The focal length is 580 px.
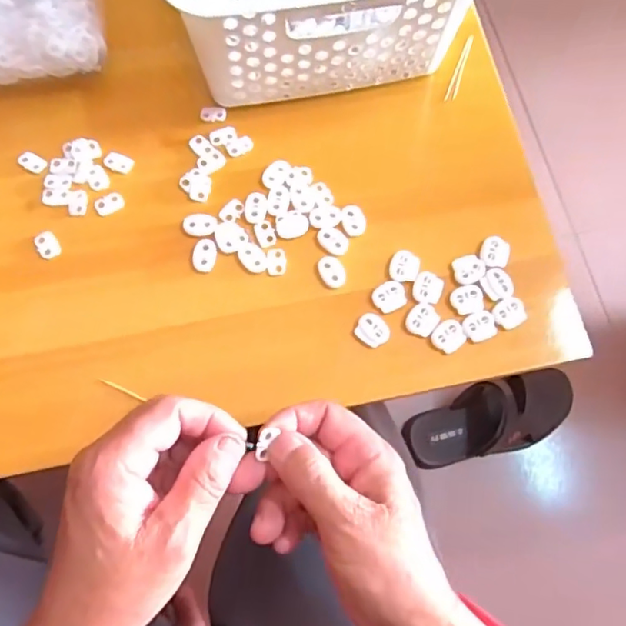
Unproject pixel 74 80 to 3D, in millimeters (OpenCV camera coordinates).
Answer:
(-180, -175, 437)

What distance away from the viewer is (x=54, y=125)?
0.429 m

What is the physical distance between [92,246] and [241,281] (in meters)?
0.105

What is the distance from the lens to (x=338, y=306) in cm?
39.2

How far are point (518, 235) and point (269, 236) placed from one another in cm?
17.6

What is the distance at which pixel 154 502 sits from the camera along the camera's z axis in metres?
0.281

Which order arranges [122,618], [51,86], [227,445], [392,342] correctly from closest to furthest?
[122,618]
[227,445]
[392,342]
[51,86]

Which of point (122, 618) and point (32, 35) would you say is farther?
point (32, 35)

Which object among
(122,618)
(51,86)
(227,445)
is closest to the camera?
(122,618)

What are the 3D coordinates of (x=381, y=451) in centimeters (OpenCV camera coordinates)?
(3.8, 7.6, 31.9)

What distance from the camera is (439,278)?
39.7 cm

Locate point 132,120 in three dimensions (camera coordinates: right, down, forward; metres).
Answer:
(-0.133, -0.143, 0.430)

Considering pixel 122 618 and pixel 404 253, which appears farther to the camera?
pixel 404 253

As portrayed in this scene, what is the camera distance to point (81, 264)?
1.298 feet

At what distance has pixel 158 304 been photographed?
15.30 inches

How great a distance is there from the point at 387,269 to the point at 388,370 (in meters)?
0.069

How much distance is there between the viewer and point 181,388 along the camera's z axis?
384mm

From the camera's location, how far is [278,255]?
0.401 metres

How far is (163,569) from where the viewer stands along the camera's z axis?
26.3 cm

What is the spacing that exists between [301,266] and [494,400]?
0.545m

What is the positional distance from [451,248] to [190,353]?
0.194 meters

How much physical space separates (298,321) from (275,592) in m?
0.211

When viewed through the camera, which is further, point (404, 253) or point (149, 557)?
point (404, 253)
